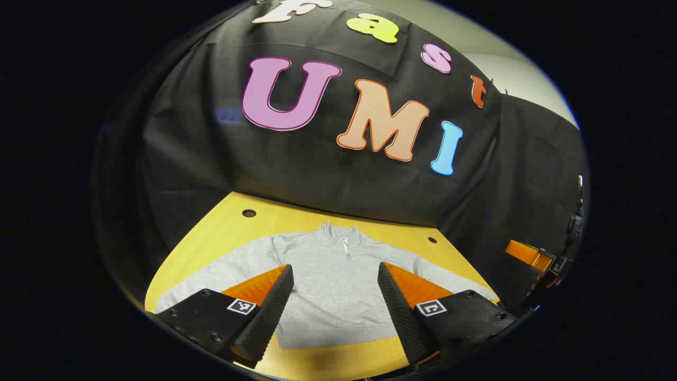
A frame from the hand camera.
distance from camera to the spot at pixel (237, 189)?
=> 62.5 centimeters
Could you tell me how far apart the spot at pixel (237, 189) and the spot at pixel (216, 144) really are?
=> 23.6 centimeters
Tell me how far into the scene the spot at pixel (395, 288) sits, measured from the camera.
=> 9.6 centimeters
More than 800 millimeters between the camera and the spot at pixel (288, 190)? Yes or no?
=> no
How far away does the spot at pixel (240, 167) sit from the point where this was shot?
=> 57.2 centimeters
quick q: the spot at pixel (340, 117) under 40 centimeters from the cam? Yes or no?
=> no
